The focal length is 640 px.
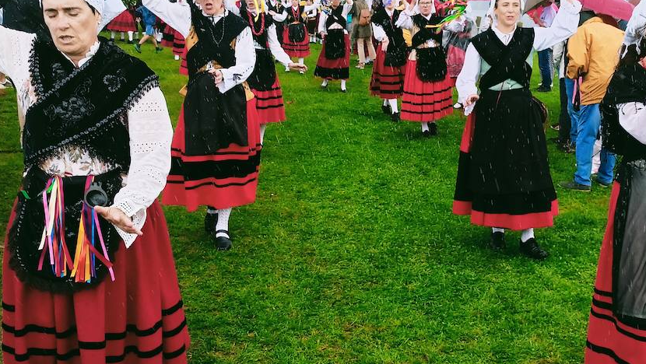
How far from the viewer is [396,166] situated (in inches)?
291

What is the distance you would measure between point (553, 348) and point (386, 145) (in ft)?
16.4

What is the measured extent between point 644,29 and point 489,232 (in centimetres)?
302

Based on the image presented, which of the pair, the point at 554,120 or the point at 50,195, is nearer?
the point at 50,195

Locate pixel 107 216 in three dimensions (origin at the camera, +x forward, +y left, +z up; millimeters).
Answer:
(2413, 760, -120)

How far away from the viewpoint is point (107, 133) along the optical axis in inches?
98.6

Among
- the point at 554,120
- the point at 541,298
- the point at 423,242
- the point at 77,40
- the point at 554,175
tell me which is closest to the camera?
the point at 77,40

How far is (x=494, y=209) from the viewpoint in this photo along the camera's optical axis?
4671 millimetres

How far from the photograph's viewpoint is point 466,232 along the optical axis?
535 centimetres

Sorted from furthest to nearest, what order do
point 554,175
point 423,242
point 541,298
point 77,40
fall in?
point 554,175 → point 423,242 → point 541,298 → point 77,40

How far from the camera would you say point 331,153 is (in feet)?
26.0

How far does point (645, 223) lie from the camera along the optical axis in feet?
8.40

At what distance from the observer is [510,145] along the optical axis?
4.54 meters

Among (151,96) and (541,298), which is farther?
(541,298)

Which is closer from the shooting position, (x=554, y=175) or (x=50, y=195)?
(x=50, y=195)

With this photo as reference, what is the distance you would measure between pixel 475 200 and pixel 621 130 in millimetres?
2155

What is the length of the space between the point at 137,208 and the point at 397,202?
3.93 meters

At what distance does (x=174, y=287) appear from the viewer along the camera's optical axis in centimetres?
282

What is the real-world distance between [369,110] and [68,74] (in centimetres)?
832

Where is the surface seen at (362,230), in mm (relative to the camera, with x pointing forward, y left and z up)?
(5457, -343, -410)

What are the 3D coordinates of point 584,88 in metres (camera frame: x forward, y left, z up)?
(6.25, -2.69, 0.96)

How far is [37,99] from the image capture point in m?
2.48

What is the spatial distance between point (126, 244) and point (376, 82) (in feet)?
27.0
